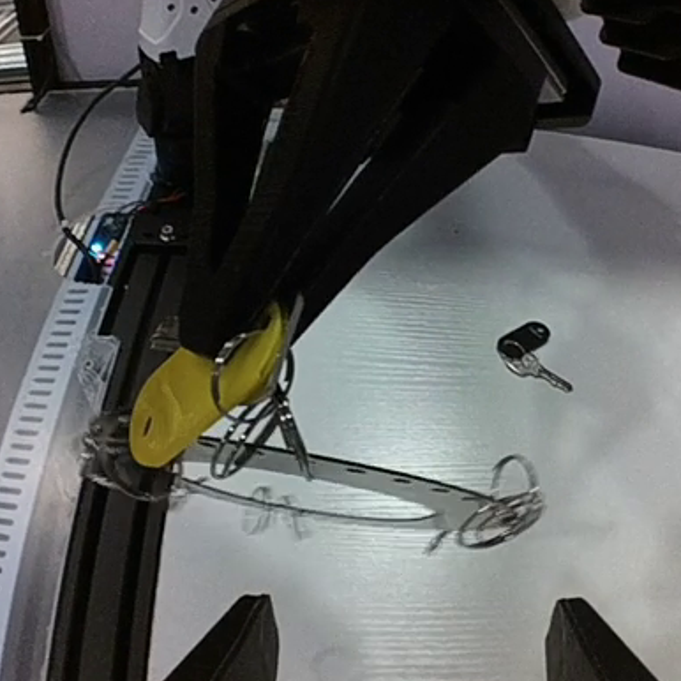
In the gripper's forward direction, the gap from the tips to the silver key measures 323 millimetres.
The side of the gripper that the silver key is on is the right.
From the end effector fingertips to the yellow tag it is 59 millimetres.
